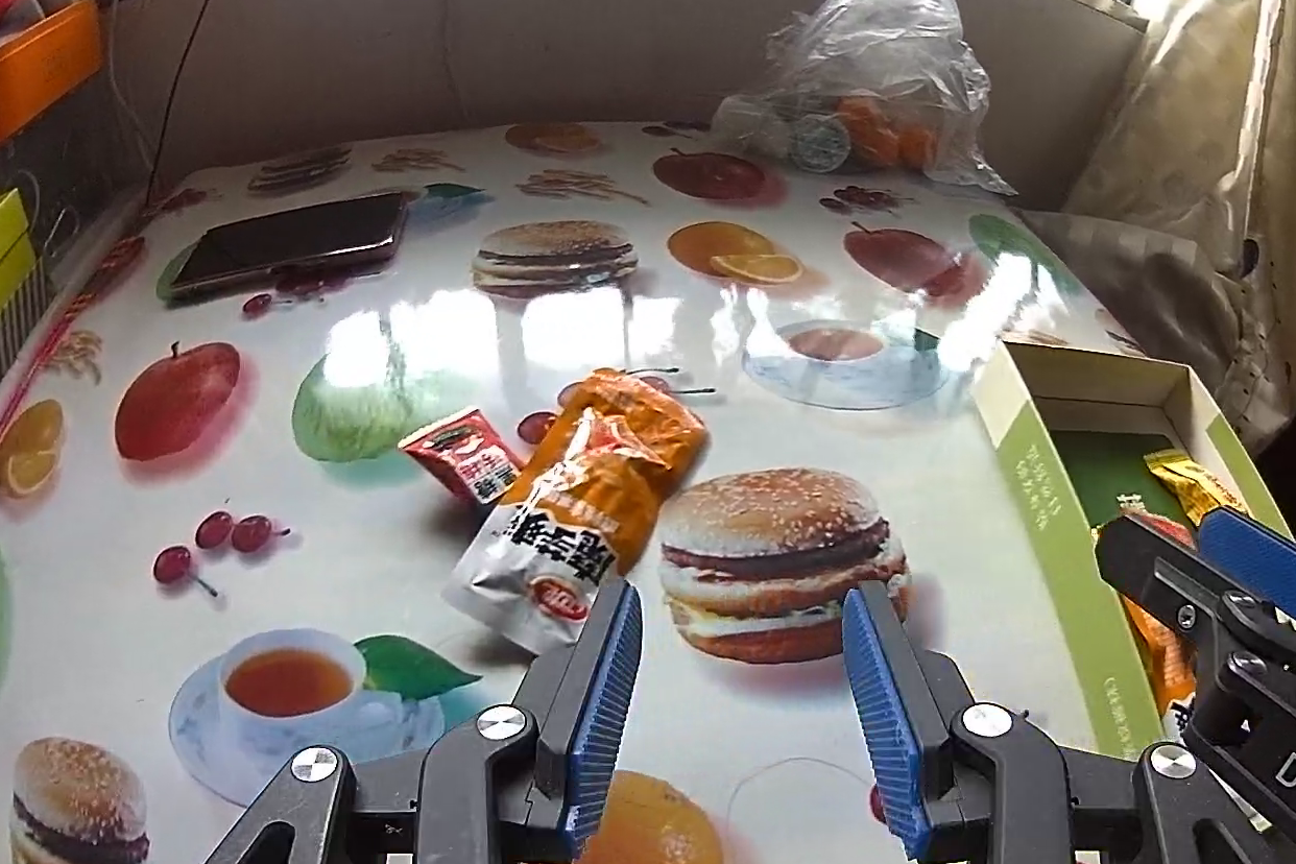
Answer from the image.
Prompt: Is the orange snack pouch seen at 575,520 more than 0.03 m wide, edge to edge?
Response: yes

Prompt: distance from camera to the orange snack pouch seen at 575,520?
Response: ~0.216 m

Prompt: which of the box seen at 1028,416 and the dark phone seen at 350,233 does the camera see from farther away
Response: the dark phone

